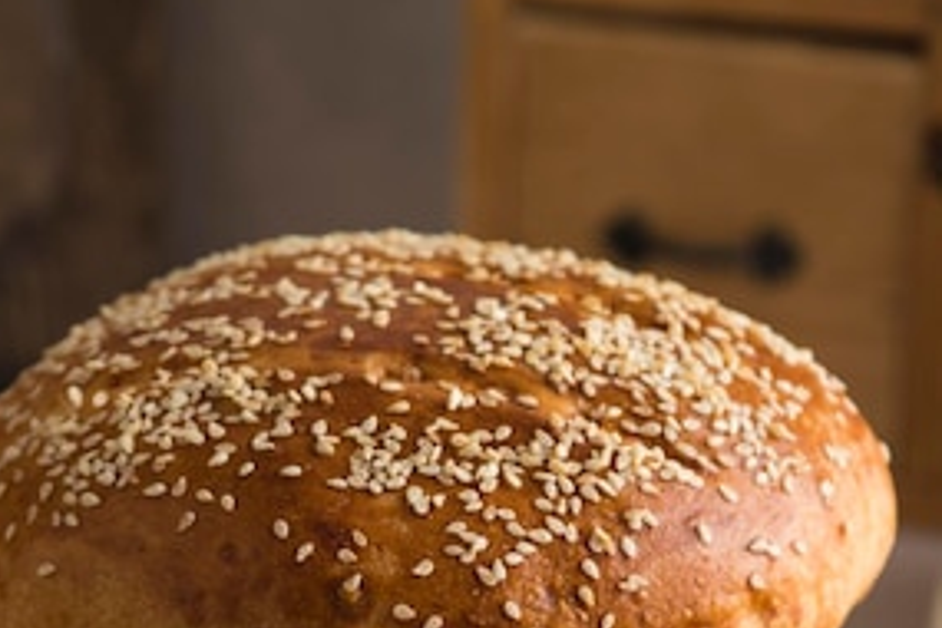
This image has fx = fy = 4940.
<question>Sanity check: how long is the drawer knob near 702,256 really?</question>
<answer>roughly 0.2 ft</answer>
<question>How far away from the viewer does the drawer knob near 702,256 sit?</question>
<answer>roughly 5.4 ft</answer>
